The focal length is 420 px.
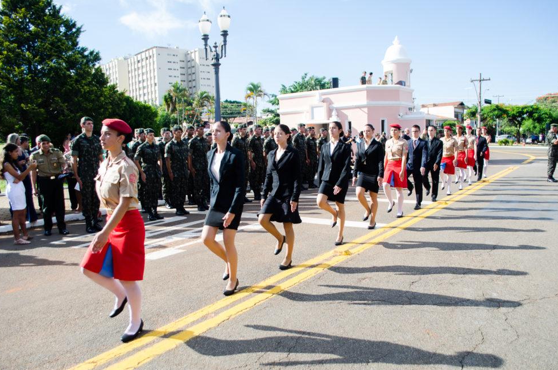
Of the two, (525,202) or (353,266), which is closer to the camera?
(353,266)

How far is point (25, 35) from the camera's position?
110 ft

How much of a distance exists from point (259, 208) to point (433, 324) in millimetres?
7451

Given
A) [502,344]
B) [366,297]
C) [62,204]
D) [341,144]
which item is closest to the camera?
[502,344]

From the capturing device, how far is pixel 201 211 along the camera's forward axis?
35.7 ft

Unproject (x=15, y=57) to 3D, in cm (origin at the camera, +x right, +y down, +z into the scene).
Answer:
(-2055, -993, 3281)

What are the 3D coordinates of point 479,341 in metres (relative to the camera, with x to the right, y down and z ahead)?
(1.69, 1.32, 3.50)

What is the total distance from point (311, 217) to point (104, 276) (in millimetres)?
6123

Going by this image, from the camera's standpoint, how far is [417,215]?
9211 mm

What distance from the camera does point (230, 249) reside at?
15.0 ft

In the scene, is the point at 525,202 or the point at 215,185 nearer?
the point at 215,185

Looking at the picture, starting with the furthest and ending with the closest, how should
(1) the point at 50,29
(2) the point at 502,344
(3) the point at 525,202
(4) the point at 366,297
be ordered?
(1) the point at 50,29
(3) the point at 525,202
(4) the point at 366,297
(2) the point at 502,344

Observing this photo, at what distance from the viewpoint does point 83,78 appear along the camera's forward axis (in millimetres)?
34768

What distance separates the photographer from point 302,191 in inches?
563

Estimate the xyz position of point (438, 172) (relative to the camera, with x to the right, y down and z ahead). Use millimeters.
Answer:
(4294, -346, 11214)

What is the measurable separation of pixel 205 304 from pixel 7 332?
6.06 feet

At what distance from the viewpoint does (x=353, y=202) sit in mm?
11238

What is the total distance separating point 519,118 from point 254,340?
250 ft

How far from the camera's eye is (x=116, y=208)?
11.4ft

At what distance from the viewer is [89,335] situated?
3.81 m

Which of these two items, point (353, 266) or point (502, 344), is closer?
point (502, 344)

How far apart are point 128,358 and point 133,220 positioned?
1.11 meters

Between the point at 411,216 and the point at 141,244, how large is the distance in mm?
6788
